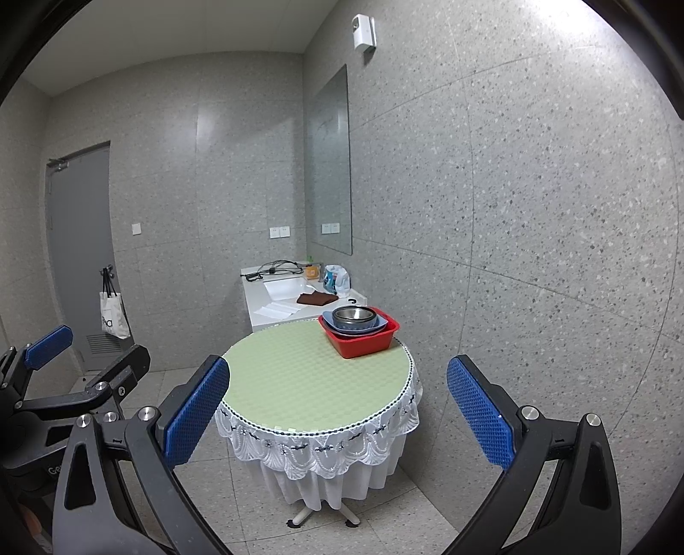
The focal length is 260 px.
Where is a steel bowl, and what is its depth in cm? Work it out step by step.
Location: (355, 319)
Endpoints: (332, 318), (377, 318)
Size in pixels = 377 − 332 = 45 px
Actual size ≈ 13.7 cm
Distance = focal length × actual size / size in pixels = 260 × 13.7 / 45 = 79.2 cm
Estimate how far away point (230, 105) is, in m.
1.714
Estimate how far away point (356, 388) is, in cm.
62.9
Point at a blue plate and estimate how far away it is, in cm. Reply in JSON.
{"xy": [326, 315], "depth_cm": 84.9}
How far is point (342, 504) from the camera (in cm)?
91.8
